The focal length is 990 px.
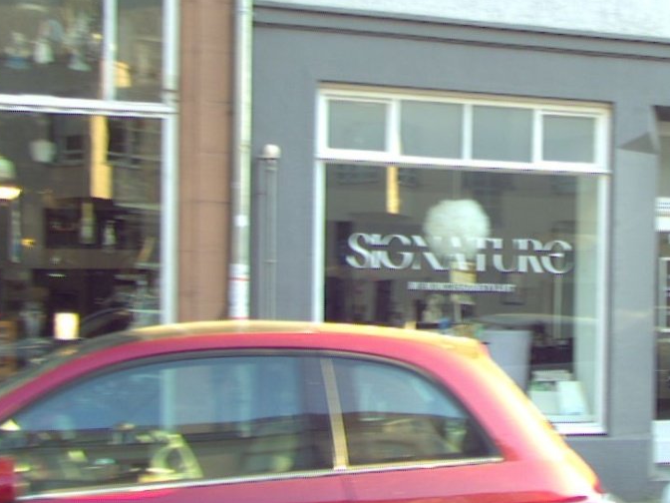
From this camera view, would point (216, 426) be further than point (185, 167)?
No

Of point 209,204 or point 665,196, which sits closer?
point 209,204

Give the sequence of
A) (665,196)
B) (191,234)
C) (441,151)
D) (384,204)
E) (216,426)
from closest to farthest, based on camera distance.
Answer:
(216,426)
(191,234)
(441,151)
(665,196)
(384,204)

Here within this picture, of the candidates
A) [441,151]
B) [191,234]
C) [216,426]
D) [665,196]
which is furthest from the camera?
[665,196]

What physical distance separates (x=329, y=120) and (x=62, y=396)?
4.73m

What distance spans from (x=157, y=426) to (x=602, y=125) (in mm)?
5687

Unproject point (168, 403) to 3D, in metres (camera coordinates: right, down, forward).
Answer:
(-0.51, 0.45, 3.03)

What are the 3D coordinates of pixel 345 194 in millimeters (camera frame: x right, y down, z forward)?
(130, -695, 12755)

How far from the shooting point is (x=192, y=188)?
7040mm

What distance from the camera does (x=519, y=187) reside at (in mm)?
12790

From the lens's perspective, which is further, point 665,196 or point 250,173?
point 665,196

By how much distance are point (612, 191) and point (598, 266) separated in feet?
1.99

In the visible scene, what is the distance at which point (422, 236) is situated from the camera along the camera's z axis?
24.5ft

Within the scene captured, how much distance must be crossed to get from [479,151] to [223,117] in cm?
197

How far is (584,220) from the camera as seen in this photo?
8277 millimetres

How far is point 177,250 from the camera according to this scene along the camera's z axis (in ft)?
23.4

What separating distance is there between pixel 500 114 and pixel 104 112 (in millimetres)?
3027

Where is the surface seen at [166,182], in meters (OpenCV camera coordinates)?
(-1.22, -0.47, 7.18)

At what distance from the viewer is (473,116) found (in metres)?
7.72

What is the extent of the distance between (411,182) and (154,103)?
18.7 ft

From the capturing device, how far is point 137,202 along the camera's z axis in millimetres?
7752

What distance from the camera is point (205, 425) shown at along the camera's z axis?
124 inches

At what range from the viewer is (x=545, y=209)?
43.8 ft
